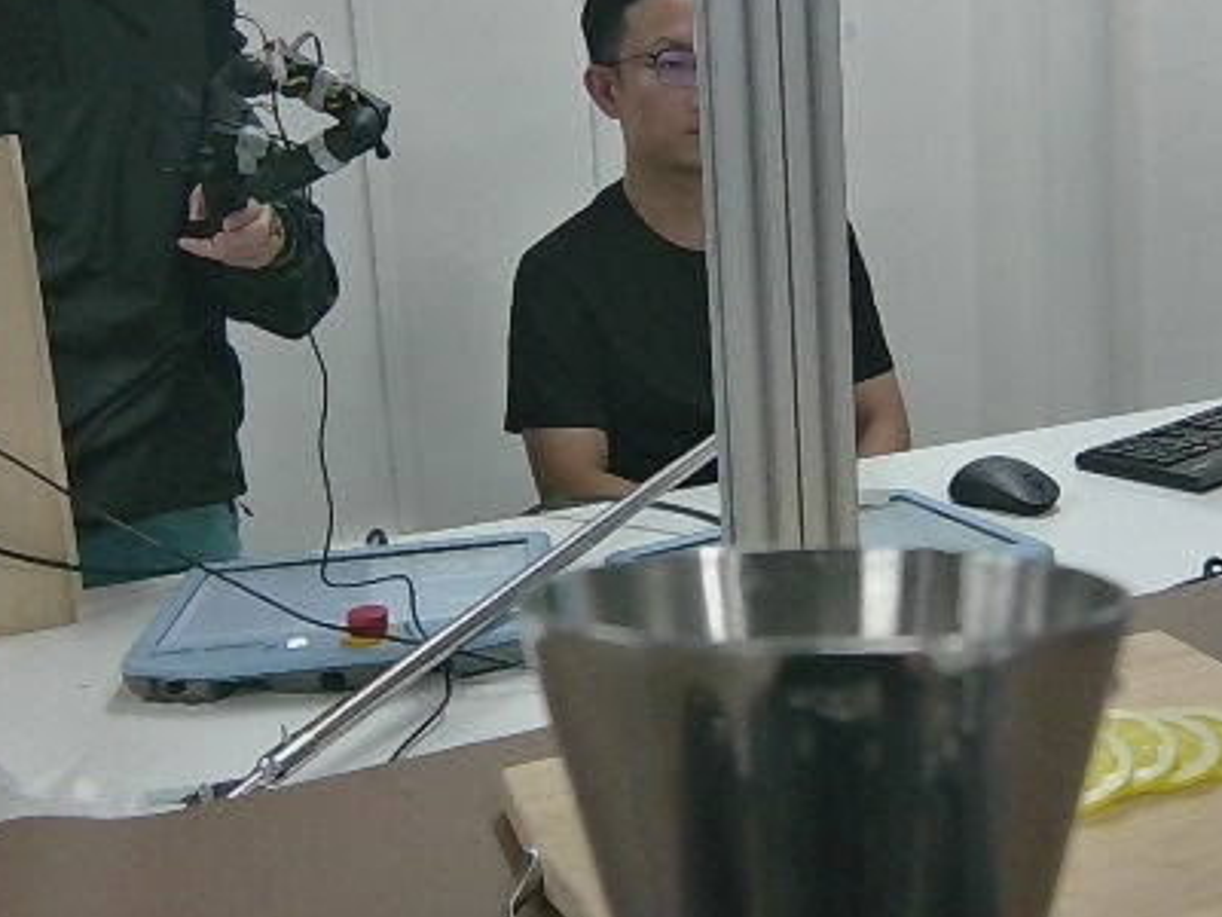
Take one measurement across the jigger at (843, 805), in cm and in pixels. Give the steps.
True size ≈ 4.0 cm
Endpoints: (578, 805), (1073, 805)
Apparent size = 1073 - 578 = 495 px
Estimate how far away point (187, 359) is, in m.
1.507
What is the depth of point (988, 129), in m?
2.961
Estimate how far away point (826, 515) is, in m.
0.673
